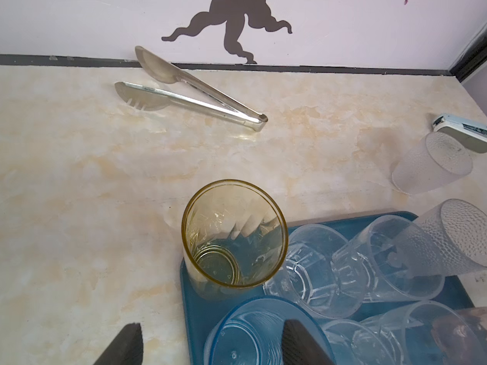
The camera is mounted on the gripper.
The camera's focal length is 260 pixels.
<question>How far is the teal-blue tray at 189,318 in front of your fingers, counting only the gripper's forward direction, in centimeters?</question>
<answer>13.6 centimeters</answer>
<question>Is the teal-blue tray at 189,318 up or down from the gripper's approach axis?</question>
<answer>down</answer>
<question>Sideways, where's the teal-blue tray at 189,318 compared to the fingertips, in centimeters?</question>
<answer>left: 2.2 centimeters</answer>
